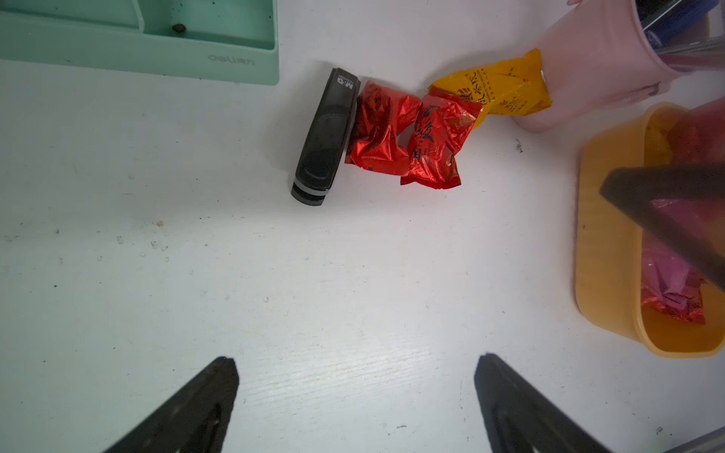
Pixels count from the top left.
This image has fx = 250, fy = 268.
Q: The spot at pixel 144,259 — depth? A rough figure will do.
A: 192mm
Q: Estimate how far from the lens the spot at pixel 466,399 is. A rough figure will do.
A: 261mm
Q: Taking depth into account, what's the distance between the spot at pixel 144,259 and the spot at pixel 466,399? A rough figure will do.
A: 317mm
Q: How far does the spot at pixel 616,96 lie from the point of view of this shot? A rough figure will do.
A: 222mm
